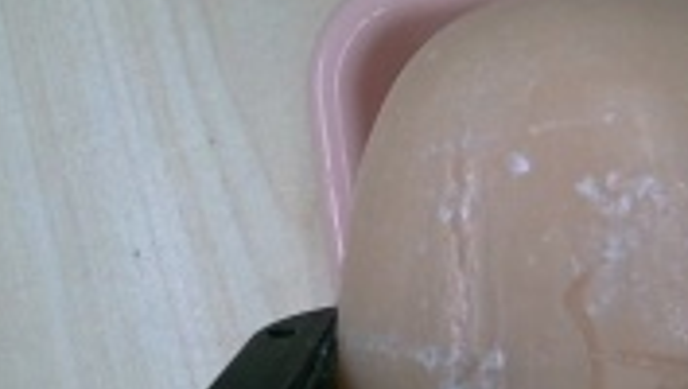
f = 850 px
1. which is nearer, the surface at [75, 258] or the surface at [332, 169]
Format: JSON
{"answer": "surface at [332, 169]"}
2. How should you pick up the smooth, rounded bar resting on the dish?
Grip it firmly but gently by its sides, since its smooth surface could slip.
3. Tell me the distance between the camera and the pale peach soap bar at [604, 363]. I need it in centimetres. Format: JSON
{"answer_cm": 6.5}
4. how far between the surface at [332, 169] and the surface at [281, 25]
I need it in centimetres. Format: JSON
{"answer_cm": 5.2}
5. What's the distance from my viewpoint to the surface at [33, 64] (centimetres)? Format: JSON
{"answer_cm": 18.5}
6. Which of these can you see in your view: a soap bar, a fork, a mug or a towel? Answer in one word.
Soap
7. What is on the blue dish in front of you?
The dish is pink, not blue.
